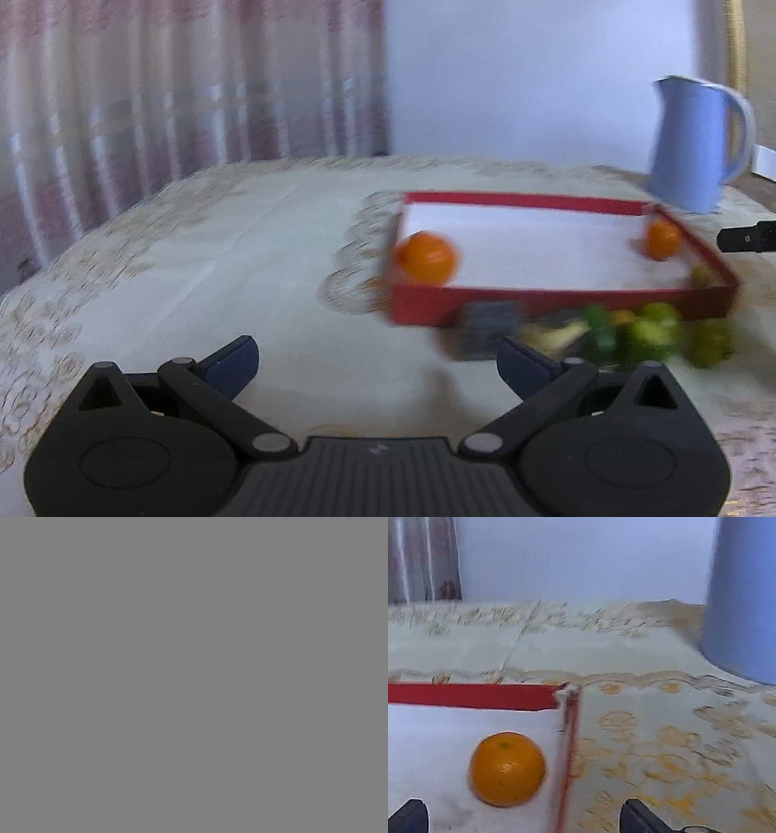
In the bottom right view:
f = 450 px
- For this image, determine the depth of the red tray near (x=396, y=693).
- Its depth is about 332 mm.
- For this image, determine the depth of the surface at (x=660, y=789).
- Its depth is about 274 mm.
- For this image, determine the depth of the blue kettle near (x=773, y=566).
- Its depth is about 385 mm.
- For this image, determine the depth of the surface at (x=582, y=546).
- Its depth is about 1145 mm.
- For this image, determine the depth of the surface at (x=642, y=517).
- Its depth is about 1044 mm.
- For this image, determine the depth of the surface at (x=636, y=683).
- Its depth is about 412 mm.
